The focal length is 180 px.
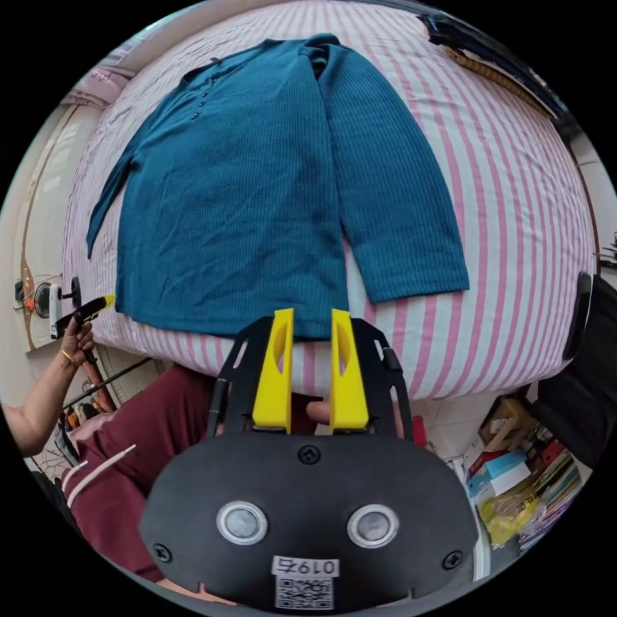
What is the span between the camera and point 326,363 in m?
0.204

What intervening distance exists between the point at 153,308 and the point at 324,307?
0.301 meters

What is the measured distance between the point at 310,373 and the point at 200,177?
0.312m

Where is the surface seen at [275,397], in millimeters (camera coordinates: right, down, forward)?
(-13, 35, 66)

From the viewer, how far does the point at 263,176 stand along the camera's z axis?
0.600 ft

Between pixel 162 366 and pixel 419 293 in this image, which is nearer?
pixel 419 293

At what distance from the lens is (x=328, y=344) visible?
0.636 ft

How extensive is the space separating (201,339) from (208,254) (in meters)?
0.122

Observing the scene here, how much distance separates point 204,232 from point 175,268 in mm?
77

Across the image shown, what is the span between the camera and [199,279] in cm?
22.5

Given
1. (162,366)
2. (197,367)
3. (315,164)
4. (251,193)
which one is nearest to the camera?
(315,164)

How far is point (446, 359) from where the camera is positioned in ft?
0.557

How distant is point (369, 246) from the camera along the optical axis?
17.5 centimetres

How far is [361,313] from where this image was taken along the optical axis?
7.47 inches

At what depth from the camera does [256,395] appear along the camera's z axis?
66 millimetres

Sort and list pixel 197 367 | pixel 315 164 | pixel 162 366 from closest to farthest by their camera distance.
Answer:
pixel 315 164
pixel 197 367
pixel 162 366

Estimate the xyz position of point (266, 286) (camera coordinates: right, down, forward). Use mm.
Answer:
(-49, -25, 206)

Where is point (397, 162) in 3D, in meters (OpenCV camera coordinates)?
(0.096, -0.161, 0.149)

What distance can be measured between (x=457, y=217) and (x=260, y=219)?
22.3 centimetres

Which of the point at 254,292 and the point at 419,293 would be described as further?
the point at 254,292

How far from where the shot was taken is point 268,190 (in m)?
0.185

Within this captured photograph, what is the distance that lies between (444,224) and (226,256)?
25.6 cm

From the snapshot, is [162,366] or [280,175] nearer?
[280,175]
